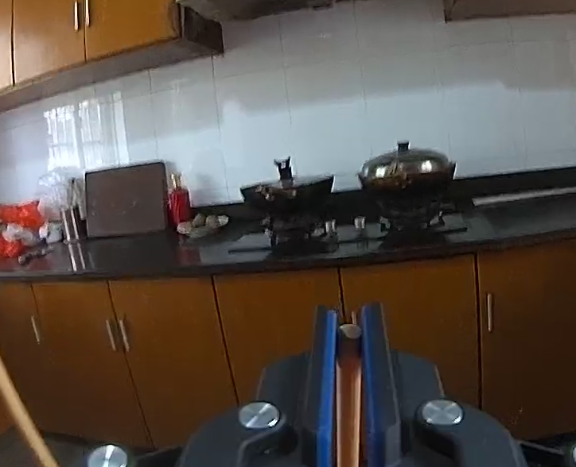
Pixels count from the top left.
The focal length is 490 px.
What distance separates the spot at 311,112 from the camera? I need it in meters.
around 1.829 meters
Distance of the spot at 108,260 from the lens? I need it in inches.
around 65.4 inches
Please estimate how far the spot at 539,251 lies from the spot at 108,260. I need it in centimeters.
around 139.3 centimeters
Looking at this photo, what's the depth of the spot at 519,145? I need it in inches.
around 65.7 inches
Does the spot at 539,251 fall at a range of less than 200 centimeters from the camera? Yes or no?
yes
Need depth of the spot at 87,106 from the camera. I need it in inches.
around 81.2 inches
